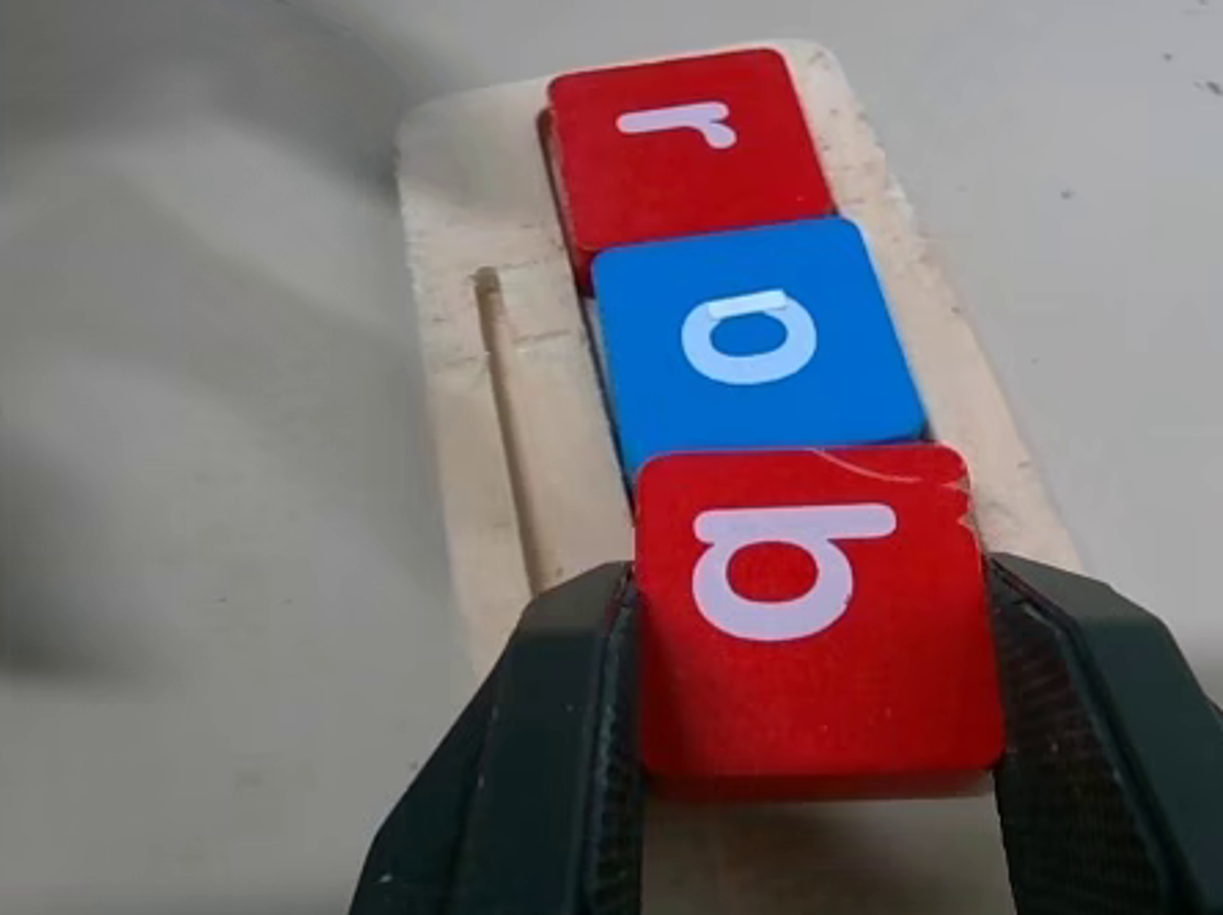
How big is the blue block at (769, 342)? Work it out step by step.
Real span ≈ 2.9 cm
Edge pixels: (605, 366), (890, 325)
Apparent span = √((890 − 605)² + (366 − 325)²) = 288 px
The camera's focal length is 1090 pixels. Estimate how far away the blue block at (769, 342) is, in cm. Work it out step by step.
Distance from the camera = focal length × real span / apparent span = 1090 × 2.9 / 288 = 11.0 cm
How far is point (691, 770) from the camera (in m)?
0.086
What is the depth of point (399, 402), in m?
0.125
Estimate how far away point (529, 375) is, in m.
0.115
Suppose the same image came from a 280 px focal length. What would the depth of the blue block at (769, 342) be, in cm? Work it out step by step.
Distance from the camera = focal length × real span / apparent span = 280 × 2.9 / 288 = 2.8 cm
